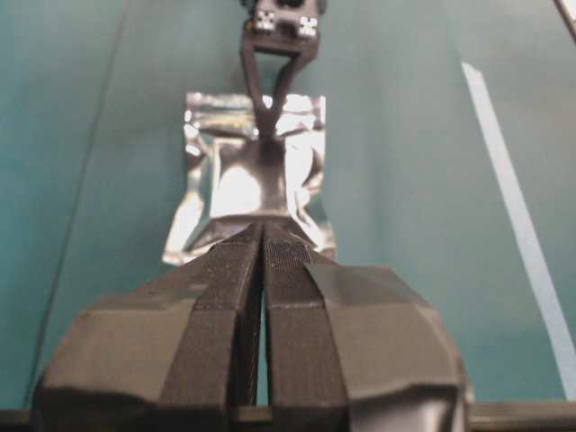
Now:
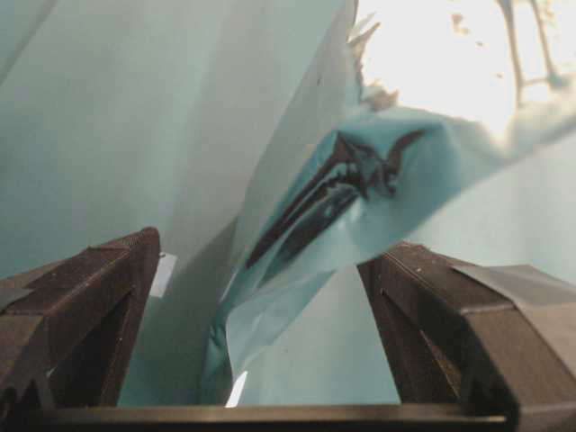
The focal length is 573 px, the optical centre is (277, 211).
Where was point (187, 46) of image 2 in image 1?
[188, 124]
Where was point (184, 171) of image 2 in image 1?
[200, 180]
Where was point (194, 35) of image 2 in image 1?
[190, 118]
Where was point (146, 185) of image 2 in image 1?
[186, 190]
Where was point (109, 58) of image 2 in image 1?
[155, 139]
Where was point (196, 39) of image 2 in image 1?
[191, 119]
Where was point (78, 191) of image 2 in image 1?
[159, 199]
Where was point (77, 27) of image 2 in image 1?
[138, 129]
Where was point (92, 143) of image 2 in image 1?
[159, 178]
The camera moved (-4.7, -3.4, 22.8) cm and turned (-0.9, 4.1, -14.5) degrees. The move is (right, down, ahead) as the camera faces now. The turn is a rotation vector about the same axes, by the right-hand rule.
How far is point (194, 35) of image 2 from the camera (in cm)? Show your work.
In image 1: (190, 118)
Lens distortion: small
Corrected for the turn = (190, 118) rotated by (0.9, -4.1, 14.5) degrees = (175, 83)
Parallax in y = 83 − 35 = 48 px
Pixels from centre = 83 − 211 = -128 px
Depth = (focal length × move down − pixels from centre × move ahead) ÷ parallax = (573 × (-3.4) − (-128) × 22.8) ÷ 48 = (-1948.2 − (-2918.4)) ÷ 48 = 970.2 ÷ 48 = 20.2 cm
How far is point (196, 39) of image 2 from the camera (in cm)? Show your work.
In image 1: (191, 119)
Lens distortion: small
Corrected for the turn = (191, 119) rotated by (0.9, -4.1, 14.5) degrees = (176, 85)
Parallax in y = 85 − 39 = 46 px
Pixels from centre = 85 − 211 = -126 px
Depth = (focal length × move down − pixels from centre × move ahead) ÷ parallax = (573 × (-3.4) − (-126) × 22.8) ÷ 46 = (-1948.2 − (-2872.8)) ÷ 46 = 924.6 ÷ 46 = 20.1 cm
